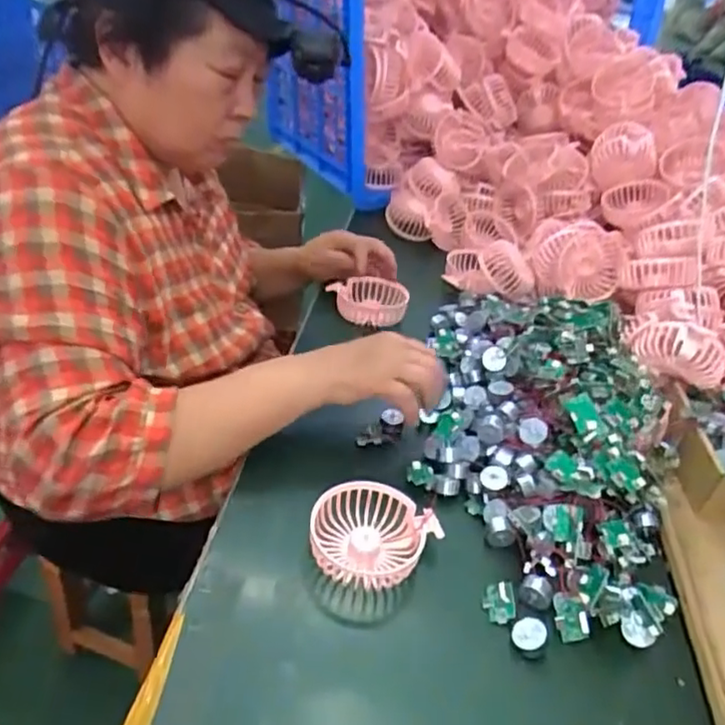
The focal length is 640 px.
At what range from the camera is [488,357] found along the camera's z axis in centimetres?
62.5

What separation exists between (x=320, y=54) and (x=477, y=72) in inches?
20.86

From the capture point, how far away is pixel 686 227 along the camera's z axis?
766 millimetres

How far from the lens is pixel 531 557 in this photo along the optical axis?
1.676ft

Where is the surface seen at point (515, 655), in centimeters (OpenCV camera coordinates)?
(11.1, 21.2, 46.1)

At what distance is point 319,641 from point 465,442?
0.217m

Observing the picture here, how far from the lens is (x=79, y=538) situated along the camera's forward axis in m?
0.756

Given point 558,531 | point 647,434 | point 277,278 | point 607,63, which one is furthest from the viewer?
point 607,63

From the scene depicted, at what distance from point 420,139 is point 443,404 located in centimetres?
59.4

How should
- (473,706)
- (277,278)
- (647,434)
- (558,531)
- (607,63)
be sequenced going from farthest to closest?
(607,63) > (277,278) > (647,434) > (558,531) > (473,706)

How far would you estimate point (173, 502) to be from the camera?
0.735m

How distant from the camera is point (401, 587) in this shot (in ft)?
1.609

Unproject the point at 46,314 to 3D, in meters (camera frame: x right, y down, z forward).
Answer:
(-0.258, -0.039, 0.519)

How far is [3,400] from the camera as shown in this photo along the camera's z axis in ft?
1.694

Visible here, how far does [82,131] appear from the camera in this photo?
1.959 ft

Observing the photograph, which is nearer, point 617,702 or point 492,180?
point 617,702

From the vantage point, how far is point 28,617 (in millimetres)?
1165

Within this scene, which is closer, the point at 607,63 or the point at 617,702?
the point at 617,702

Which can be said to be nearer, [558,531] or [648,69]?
[558,531]

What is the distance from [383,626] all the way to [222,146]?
1.560 feet

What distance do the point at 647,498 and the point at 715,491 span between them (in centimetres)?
5.8

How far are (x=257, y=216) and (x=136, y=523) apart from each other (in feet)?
2.219

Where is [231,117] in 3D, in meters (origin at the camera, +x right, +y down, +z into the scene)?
(-0.128, -0.239, 0.623)
